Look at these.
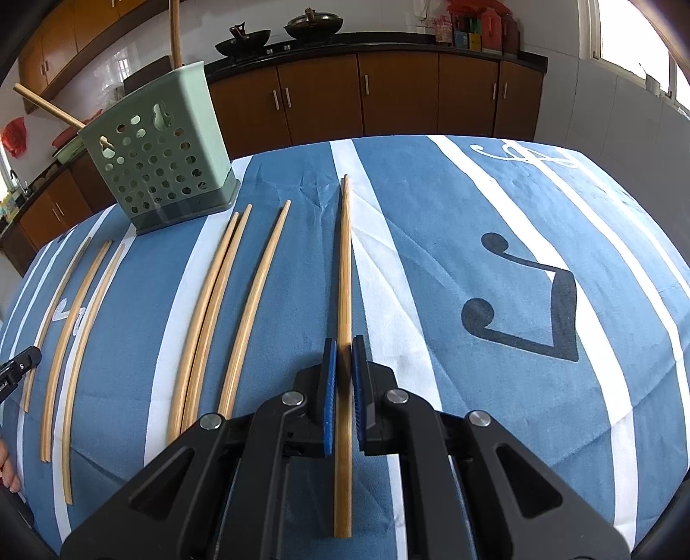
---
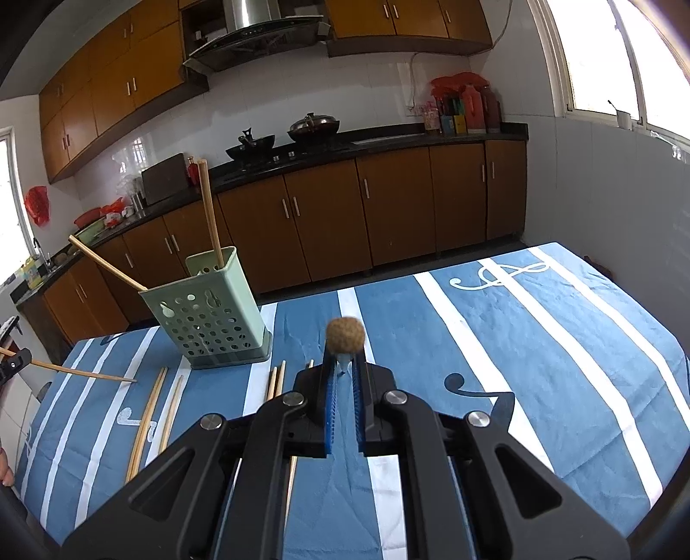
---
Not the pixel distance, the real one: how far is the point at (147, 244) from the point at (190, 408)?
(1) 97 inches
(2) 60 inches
2
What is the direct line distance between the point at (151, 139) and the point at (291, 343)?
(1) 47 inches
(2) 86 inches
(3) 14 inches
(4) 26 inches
2
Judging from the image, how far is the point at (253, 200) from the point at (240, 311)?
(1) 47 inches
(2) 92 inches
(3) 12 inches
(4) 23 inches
1
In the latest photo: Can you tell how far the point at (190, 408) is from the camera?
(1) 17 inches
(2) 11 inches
2
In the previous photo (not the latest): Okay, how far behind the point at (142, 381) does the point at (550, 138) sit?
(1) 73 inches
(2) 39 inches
2
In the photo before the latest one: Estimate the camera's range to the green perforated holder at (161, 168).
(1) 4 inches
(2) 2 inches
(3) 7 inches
3
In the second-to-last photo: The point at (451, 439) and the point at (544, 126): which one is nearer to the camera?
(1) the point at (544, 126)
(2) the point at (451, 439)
2
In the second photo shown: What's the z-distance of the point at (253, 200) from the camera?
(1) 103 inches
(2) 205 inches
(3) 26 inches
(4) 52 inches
4
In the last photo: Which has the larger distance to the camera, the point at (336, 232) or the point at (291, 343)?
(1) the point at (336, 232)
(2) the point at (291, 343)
1
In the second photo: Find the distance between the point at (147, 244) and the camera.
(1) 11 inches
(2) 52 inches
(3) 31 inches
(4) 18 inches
2
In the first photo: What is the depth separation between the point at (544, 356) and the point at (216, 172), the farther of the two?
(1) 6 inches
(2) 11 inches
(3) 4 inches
3
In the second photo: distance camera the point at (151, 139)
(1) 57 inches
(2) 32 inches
1
